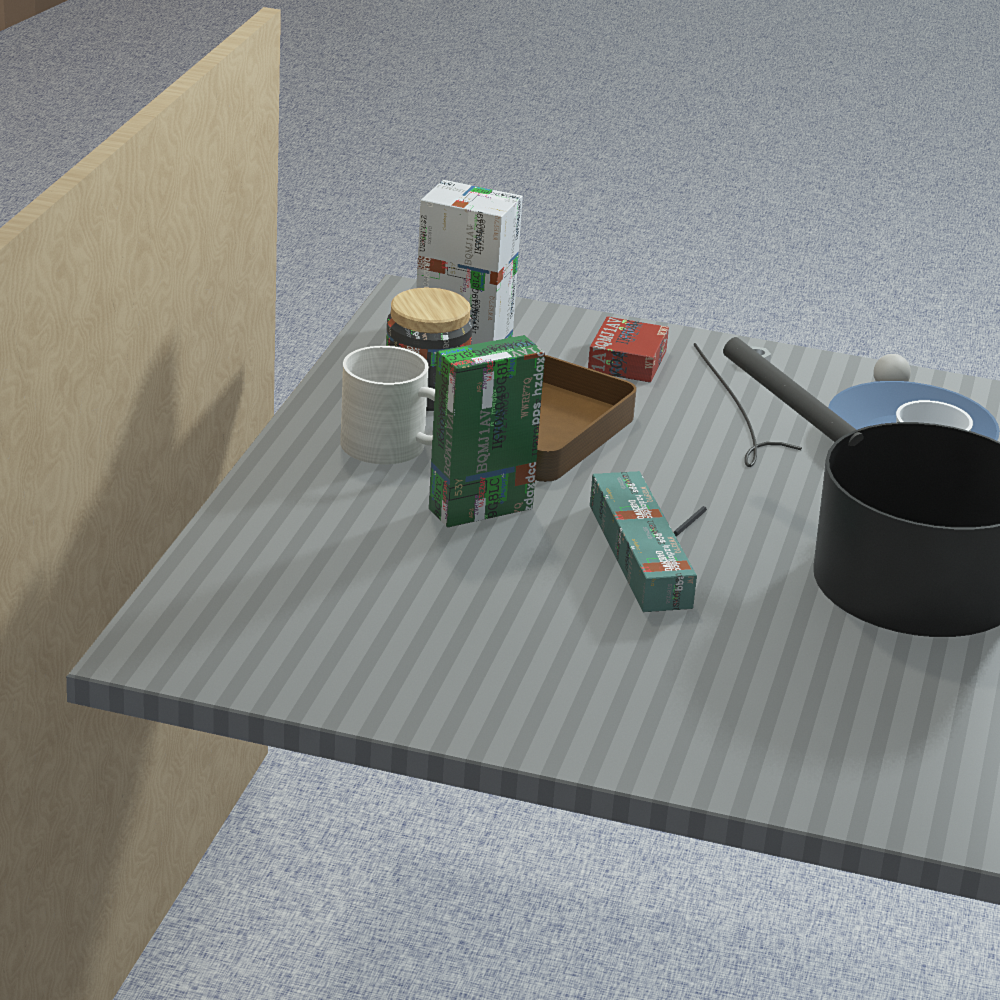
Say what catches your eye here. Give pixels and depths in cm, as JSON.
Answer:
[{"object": "ball", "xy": [892, 368], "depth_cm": 258.9}]

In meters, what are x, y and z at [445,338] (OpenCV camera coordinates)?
(-0.055, -0.164, 2.465)

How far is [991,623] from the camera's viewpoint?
2.203 m

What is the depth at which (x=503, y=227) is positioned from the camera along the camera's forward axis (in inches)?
100.31

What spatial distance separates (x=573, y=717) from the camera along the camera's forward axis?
2045mm

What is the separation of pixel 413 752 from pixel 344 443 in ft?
1.665

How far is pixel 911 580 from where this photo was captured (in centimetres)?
216.3

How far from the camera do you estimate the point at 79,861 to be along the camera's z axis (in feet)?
8.435

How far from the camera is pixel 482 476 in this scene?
2.295 metres

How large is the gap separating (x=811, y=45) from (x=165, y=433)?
11.624ft

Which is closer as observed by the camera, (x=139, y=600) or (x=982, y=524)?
(x=139, y=600)

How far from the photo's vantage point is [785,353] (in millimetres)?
2678

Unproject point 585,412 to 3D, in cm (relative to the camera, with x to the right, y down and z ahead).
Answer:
(8.9, -9.1, 252.1)

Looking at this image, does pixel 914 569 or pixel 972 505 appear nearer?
pixel 914 569

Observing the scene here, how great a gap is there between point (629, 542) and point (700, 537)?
0.376 feet

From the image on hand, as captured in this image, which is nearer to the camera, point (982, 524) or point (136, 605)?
point (136, 605)

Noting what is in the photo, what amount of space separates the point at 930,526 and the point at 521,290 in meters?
2.418

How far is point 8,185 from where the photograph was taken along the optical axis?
4.768 metres
